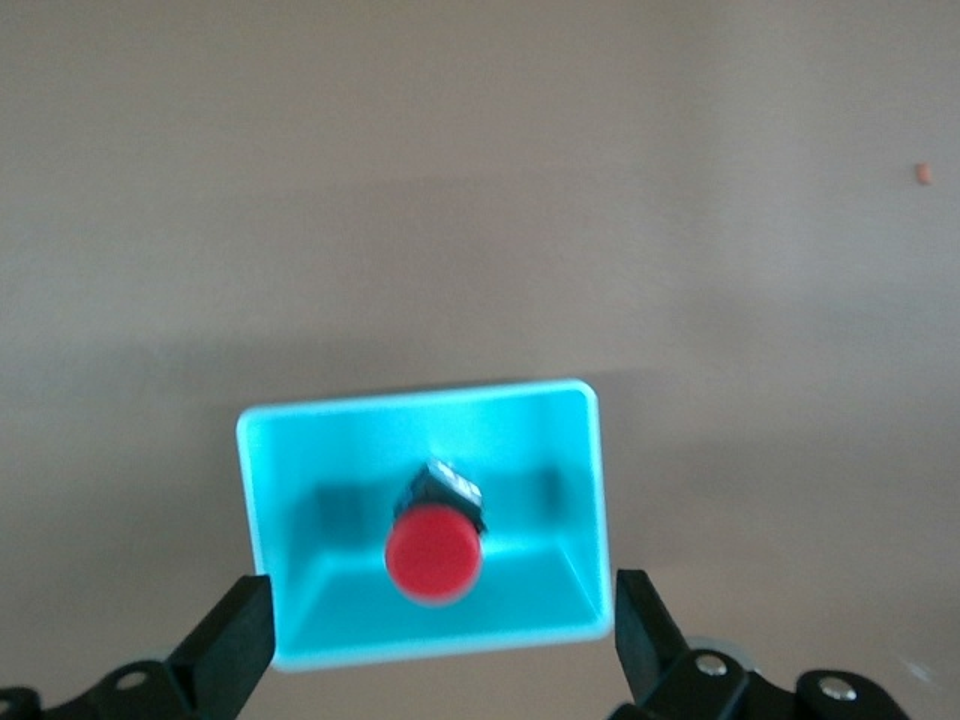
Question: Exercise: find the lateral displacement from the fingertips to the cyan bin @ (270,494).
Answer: left by 8.4 cm

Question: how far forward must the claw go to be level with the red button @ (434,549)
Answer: 7.0 cm

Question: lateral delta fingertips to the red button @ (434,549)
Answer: left by 1.0 cm

